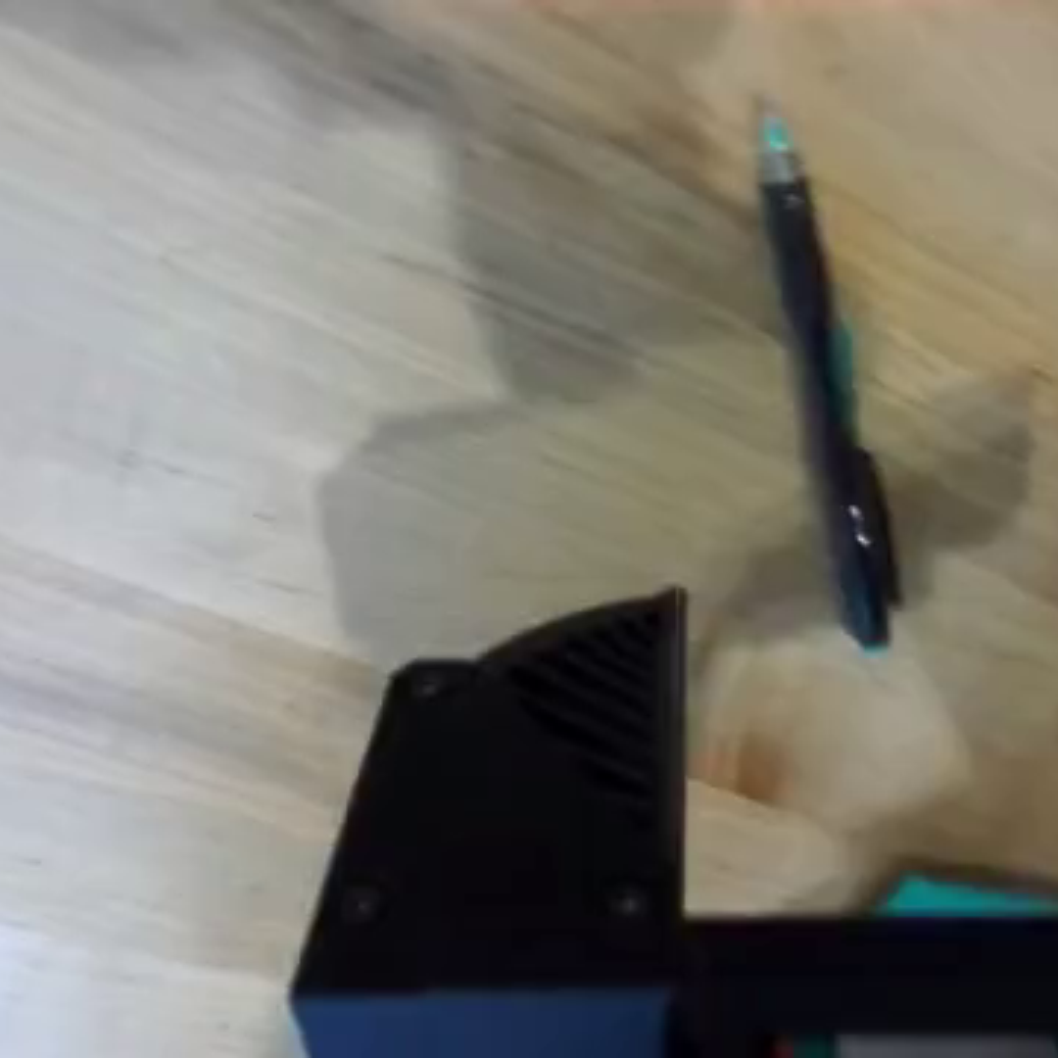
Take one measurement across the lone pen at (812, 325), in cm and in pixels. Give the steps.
Actual span ≈ 14.4 cm
Endpoints: (766, 110), (883, 647)
Span in pixels = √((883 − 766)² + (647 − 110)²) = 550 px
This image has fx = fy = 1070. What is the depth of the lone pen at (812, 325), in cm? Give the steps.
Distance = focal length × actual span ÷ span in pixels = 1070 × 14.4 ÷ 550 = 28.0 cm
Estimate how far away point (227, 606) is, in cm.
24.8
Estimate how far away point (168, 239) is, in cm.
22.1
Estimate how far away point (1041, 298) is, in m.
0.293
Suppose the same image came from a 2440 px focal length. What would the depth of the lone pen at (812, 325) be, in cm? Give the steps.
Distance = focal length × actual span ÷ span in pixels = 2440 × 14.4 ÷ 550 = 63.9 cm
